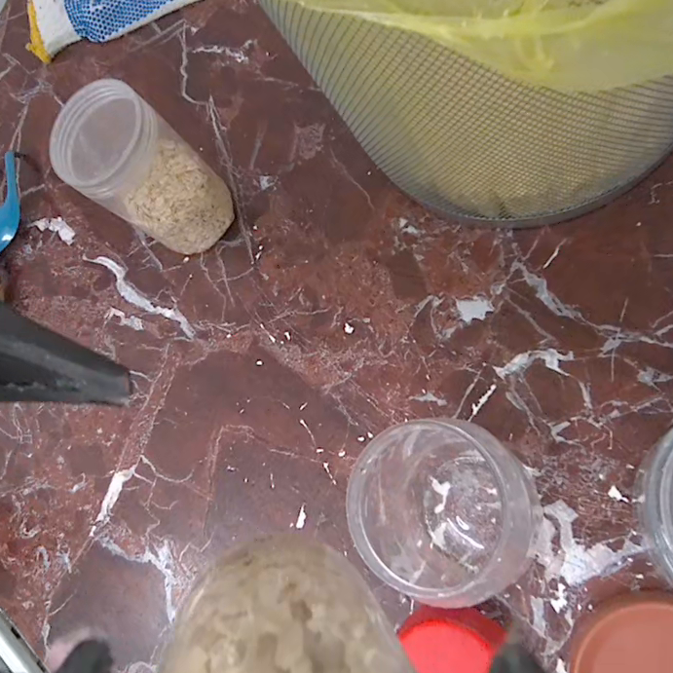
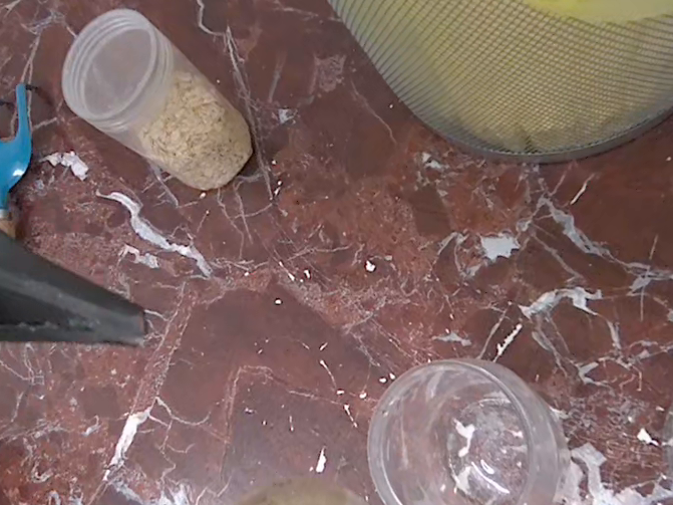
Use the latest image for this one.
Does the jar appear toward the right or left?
left
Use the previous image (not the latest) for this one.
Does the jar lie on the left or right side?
left
